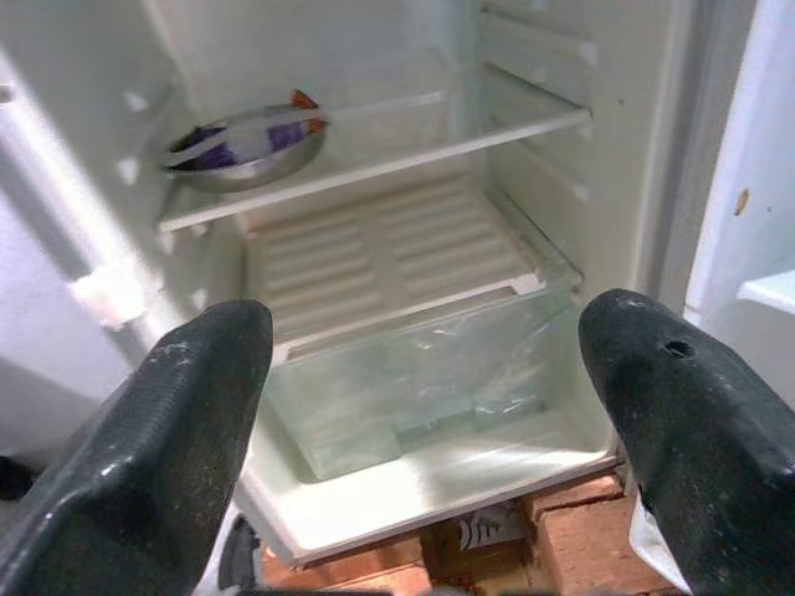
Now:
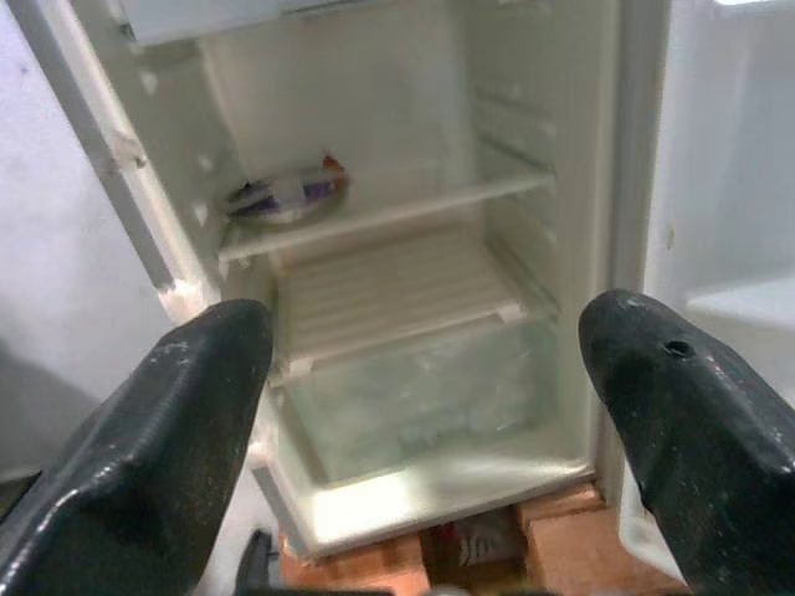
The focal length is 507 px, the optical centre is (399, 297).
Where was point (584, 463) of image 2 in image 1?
[604, 448]
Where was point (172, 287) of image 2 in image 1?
[87, 273]
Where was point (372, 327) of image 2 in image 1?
[359, 303]
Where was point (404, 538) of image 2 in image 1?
[401, 536]
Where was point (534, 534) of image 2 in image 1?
[547, 527]
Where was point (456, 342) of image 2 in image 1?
[461, 319]
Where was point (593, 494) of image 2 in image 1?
[612, 481]
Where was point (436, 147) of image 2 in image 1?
[432, 79]
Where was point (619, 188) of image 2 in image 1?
[690, 129]
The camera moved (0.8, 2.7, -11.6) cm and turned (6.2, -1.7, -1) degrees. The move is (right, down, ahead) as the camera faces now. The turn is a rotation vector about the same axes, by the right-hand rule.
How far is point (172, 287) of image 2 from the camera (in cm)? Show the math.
In image 1: (87, 273)
Lens distortion: small
Corrected for the turn = (87, 273) rotated by (-6.2, 1.7, 1) degrees = (107, 323)
Shift in x = 107 − 172 = -65 px
Pixels from centre = 107 − 399 = -292 px
Depth = (focal length × move right − pixels from centre × move ahead) / shift = (507 × 0.8 − (-292) × (-11.6)) / (-65) = (405.6 − 3387.2) / (-65) = -2981.6 / (-65) = 45.9 cm
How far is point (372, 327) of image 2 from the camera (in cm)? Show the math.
In image 1: (359, 303)
Lens distortion: small
Corrected for the turn = (359, 303) rotated by (-6.2, 1.7, 1) degrees = (373, 358)
Shift in y = 358 − 327 = 31 px
Pixels from centre = 358 − 297 = 61 px
Depth = (focal length × move down − pixels from centre × move ahead) / shift = (507 × 2.7 − 61 × (-11.6)) / 31 = (1368.9 − (-707.6)) / 31 = 2076.5 / 31 = 67.0 cm
